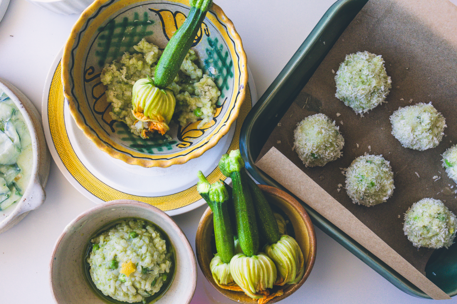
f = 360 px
the white ceramic plate at <118, 172> real width: 22.4 centimeters
camera depth of the white ceramic plate at <118, 172>: 44.3 centimeters
Euclidean the stuffed zucchini blossom at <152, 106>–the breaded risotto ball at <362, 81>: 26.6 centimeters
the stuffed zucchini blossom at <152, 106> camera range: 39.0 centimeters
the breaded risotto ball at <362, 81> range from camera: 46.5 centimeters
the stuffed zucchini blossom at <152, 106> measured width: 4.9 centimeters
the breaded risotto ball at <362, 81> span across: 7.1 centimeters
